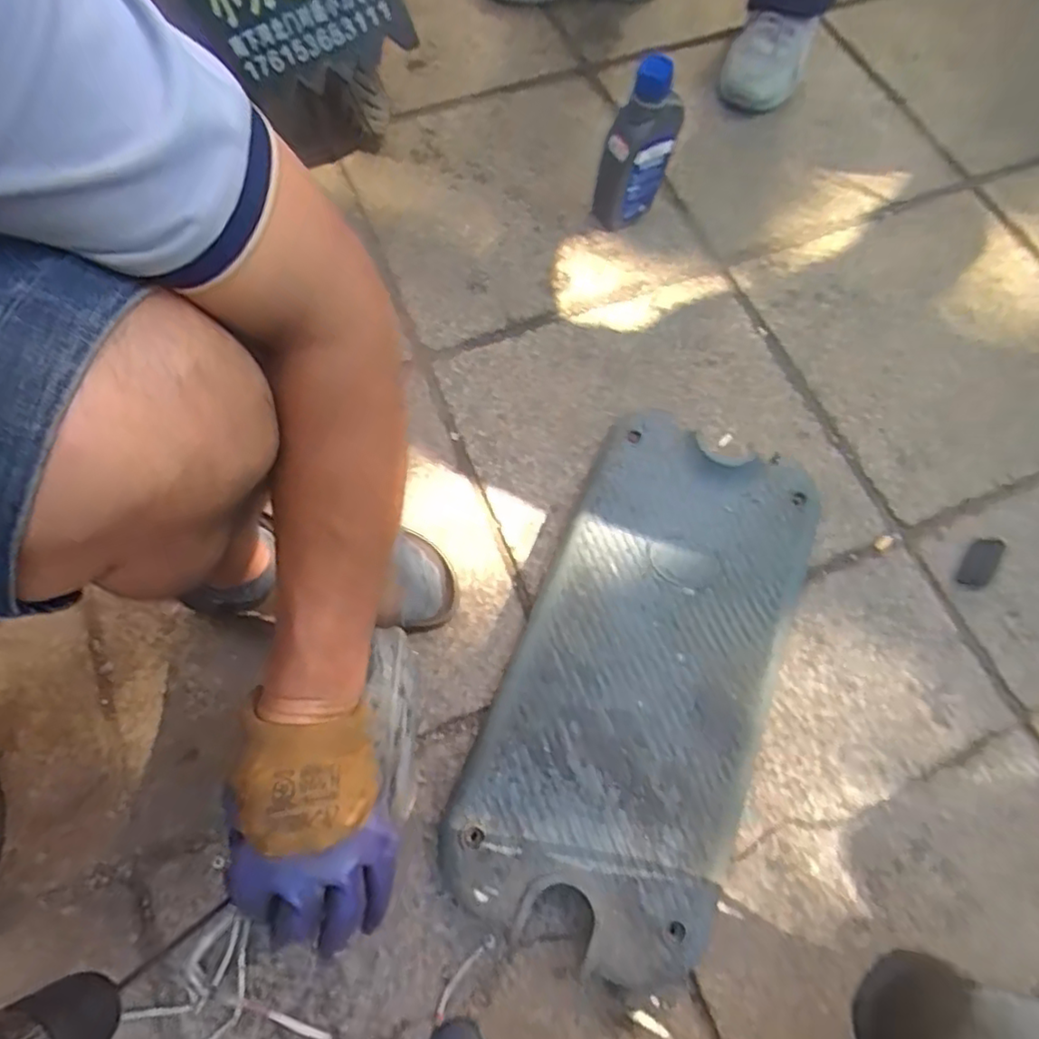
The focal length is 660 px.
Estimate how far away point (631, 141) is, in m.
0.76
